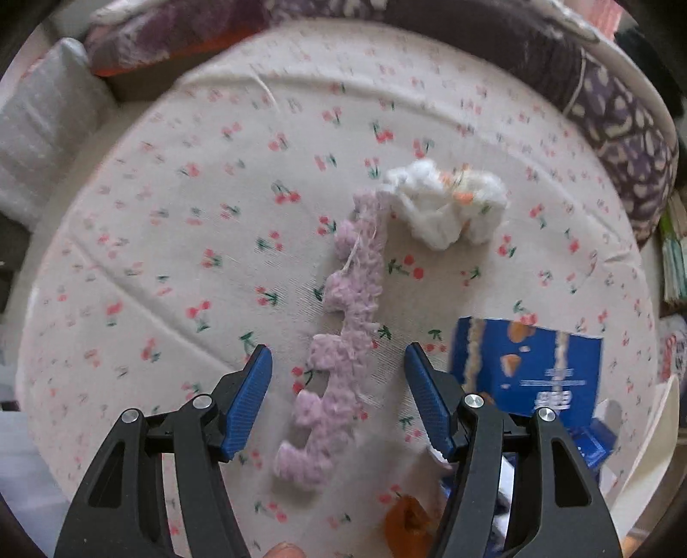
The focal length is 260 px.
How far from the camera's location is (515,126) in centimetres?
15.7

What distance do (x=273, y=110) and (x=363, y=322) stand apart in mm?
163

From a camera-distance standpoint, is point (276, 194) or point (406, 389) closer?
point (406, 389)

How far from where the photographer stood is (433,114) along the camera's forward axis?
0.154 metres

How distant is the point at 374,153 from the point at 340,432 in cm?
15.7

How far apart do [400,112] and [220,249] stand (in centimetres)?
15.1

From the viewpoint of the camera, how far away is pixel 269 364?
0.384 ft

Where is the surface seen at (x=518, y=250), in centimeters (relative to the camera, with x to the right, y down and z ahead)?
(10.9, -2.1, 13.3)

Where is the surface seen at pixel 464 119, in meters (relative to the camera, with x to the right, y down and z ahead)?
(0.094, -0.123, 0.153)

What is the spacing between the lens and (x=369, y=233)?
12.2 cm

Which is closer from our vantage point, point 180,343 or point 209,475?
point 209,475

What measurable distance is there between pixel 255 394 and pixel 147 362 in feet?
0.275

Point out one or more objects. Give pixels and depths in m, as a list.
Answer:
- fuzzy pale purple knitted strip (338,343): 0.115 m
- crumpled white tissue ball (446,210): 0.108 m
- cherry-print sheet (180,223): 0.143 m
- flat blue card box (533,368): 0.098 m

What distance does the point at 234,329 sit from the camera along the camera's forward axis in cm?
12.7

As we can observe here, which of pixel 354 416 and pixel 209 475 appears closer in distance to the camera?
pixel 209 475

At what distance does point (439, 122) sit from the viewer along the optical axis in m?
0.152

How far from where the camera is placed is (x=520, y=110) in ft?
0.543

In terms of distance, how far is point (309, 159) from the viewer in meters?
0.149
